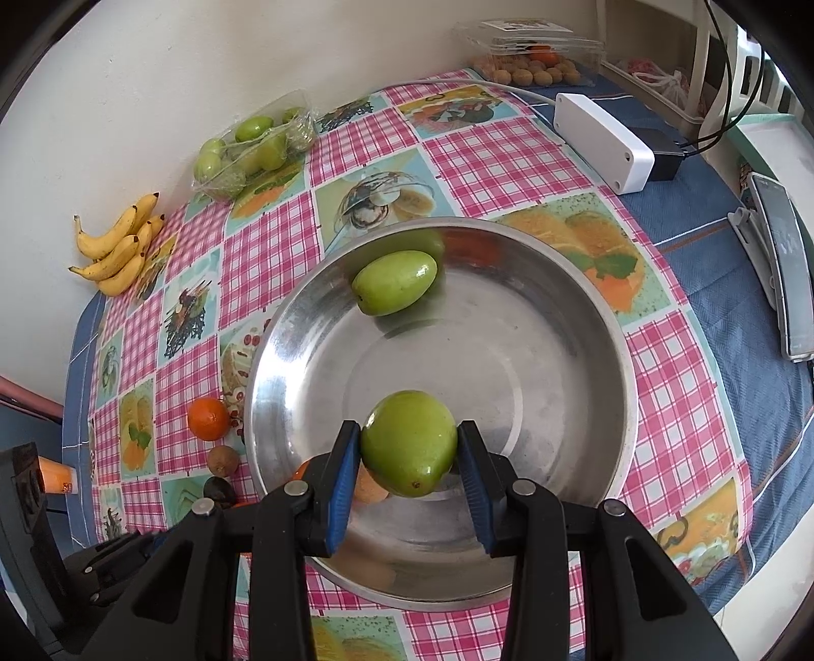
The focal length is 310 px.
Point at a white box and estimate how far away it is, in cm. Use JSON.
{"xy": [602, 142], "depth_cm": 18.2}
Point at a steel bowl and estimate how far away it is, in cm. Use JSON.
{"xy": [509, 366], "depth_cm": 18.5}
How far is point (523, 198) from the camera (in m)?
0.220
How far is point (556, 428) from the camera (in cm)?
16.4
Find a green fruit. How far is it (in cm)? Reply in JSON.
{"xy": [407, 448], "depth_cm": 9.9}
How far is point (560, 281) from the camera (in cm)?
16.5
